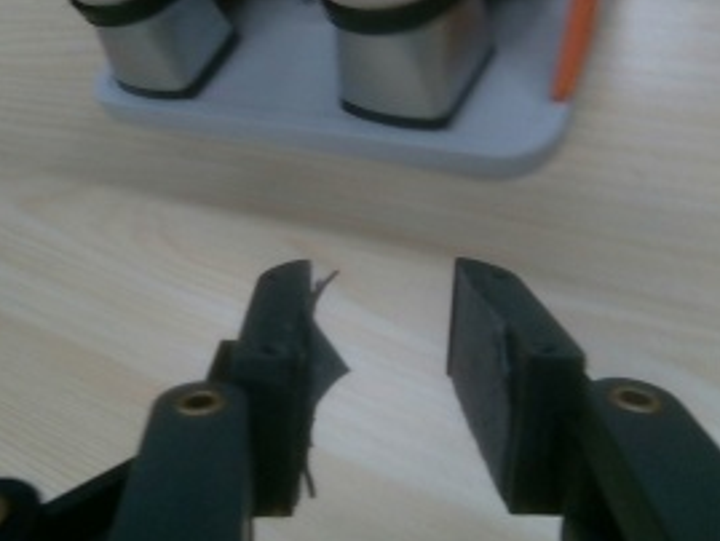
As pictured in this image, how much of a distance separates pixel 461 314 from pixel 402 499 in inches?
3.52

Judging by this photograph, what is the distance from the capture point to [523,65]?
23.0 centimetres

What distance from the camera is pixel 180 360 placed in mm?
211

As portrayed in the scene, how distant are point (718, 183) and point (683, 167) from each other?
12 millimetres

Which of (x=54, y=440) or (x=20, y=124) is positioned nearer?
(x=54, y=440)

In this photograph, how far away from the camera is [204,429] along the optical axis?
0.212 ft

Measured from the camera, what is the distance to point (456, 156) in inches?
8.65

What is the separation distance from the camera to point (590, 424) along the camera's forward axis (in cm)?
7.0

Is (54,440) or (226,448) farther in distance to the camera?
(54,440)

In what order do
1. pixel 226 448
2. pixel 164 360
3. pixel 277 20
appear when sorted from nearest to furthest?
pixel 226 448, pixel 164 360, pixel 277 20

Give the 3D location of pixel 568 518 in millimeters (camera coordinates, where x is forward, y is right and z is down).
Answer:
(76, 27, 32)

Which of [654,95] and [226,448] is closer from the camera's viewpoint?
[226,448]

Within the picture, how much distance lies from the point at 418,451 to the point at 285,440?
0.356 ft

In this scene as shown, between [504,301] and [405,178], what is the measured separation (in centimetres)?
14.7

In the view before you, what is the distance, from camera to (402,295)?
0.669 ft

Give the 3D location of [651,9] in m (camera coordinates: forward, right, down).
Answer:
(0.244, 0.120, -0.107)

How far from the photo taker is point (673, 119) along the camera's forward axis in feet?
0.70

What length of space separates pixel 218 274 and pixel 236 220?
1.01 inches

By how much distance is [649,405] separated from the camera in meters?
0.07

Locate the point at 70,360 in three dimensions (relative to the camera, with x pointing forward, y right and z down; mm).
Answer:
(223, -114, 35)

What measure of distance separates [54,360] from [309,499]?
4.80 inches

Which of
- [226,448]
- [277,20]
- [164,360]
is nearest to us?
[226,448]

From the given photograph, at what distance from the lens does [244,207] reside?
0.797ft
